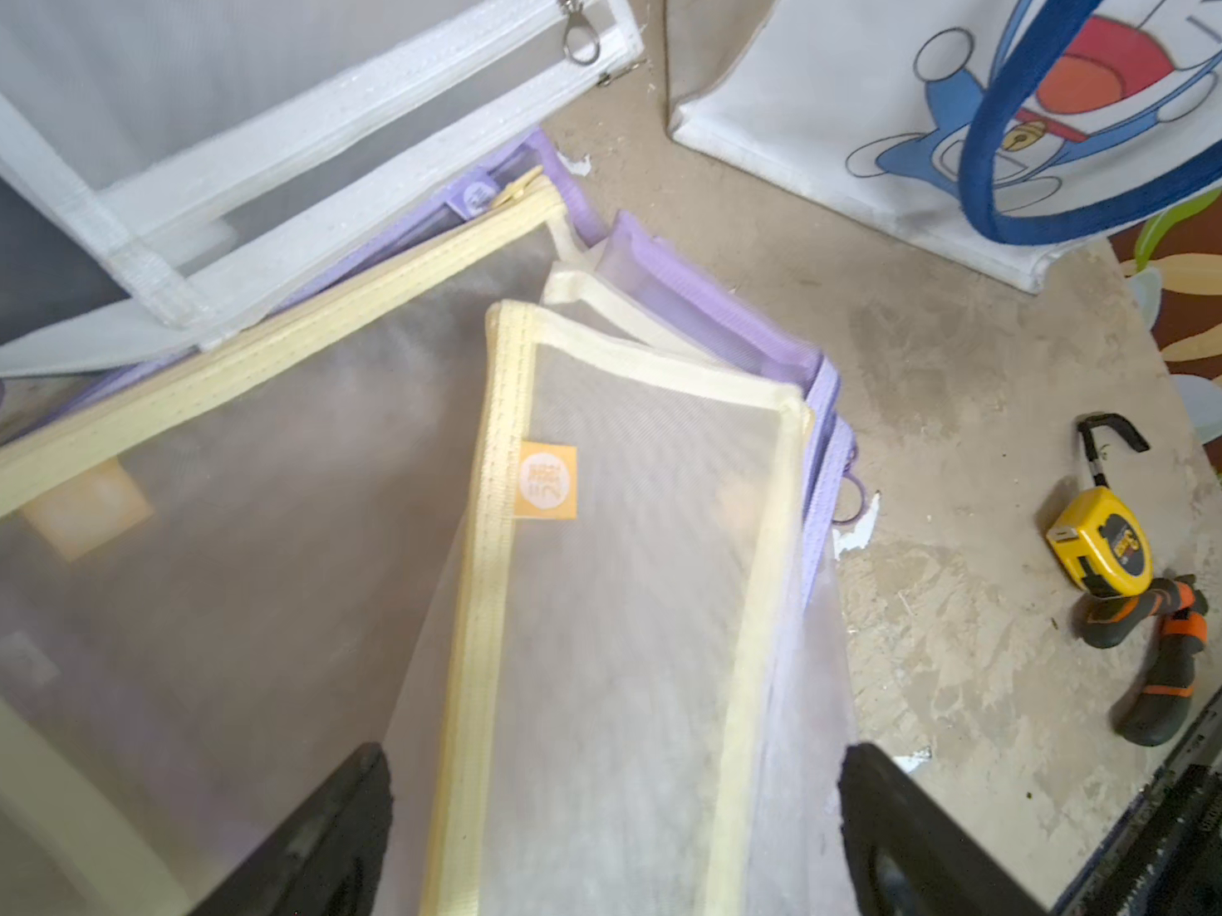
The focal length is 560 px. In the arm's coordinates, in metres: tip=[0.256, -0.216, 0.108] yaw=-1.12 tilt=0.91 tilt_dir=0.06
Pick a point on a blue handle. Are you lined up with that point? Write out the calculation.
Blue handle: pixel (1062, 9)
Where the gripper would land, going straight down: (511, 743)
Error right in the picture ≈ 0.153 m
Error up in the picture ≈ 0.222 m
Picture right, in the arm's axes = (cos(yaw), sin(yaw)) = (cos(-1.12), sin(-1.12)) = (0.436, -0.900)
Picture up, in the arm's axes = (-sin(yaw), cos(yaw)) = (0.900, 0.436)
Move = error right * picture right + error up * picture up = 0.153 * (0.436, -0.900) + 0.222 * (0.900, 0.436) = (0.267, -0.041) m
Goal = tip + move = (0.256, -0.216) + (0.267, -0.041) = (0.523, -0.257) m
Distance to move = sqrt(0.267^2 + (-0.041)^2) = 0.270 m
Lined up (within 0.02 m)? 0.270 >= 0.02, so no
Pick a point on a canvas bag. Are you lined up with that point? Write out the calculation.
Canvas bag: pixel (846, 79)
Where the gripper would land, going straight down: (511, 743)
Error right in the picture ≈ 0.133 m
Error up in the picture ≈ 0.263 m
Picture right, in the arm's axes = (cos(yaw), sin(yaw)) = (cos(-1.12), sin(-1.12)) = (0.436, -0.900)
Picture up, in the arm's axes = (-sin(yaw), cos(yaw)) = (0.900, 0.436)
Move = error right * picture right + error up * picture up = 0.133 * (0.436, -0.900) + 0.263 * (0.900, 0.436) = (0.295, -0.005) m
Goal = tip + move = (0.256, -0.216) + (0.295, -0.005) = (0.551, -0.221) m
Distance to move = sqrt(0.295^2 + (-0.005)^2) = 0.295 m
Lined up (within 0.02 m)? 0.295 >= 0.02, so no
